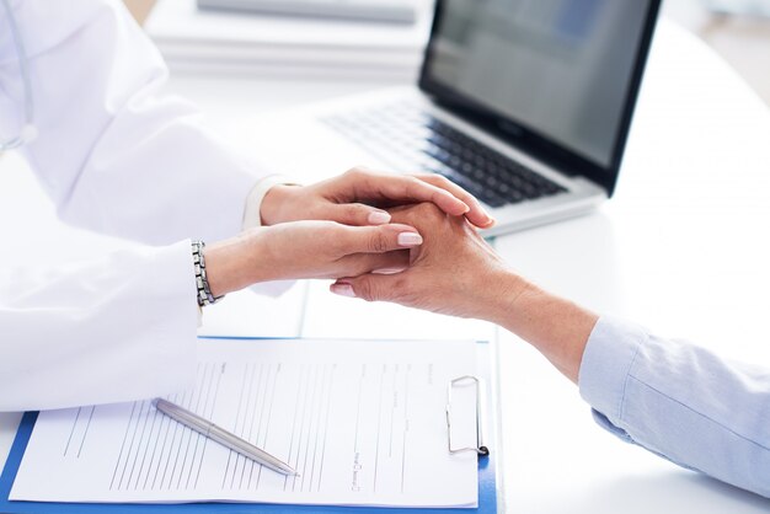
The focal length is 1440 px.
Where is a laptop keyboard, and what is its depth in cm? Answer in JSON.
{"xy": [442, 153], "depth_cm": 127.5}
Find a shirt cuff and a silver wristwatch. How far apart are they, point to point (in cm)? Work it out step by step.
Shirt cuff: pixel (609, 365), depth ≈ 94.4 cm
Silver wristwatch: pixel (202, 277), depth ≈ 99.5 cm
Difference in the image plane ≈ 27.8 cm
Depth difference = 99.5 − 94.4 = 5.1 cm
Straight-line distance = √(difference in the image plane² + depth difference²) = √(27.8² + 5.1²) = 28.3 cm
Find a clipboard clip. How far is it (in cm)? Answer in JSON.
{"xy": [479, 416], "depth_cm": 95.5}
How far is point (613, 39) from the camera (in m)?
1.195
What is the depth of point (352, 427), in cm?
94.9
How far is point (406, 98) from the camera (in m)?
1.400
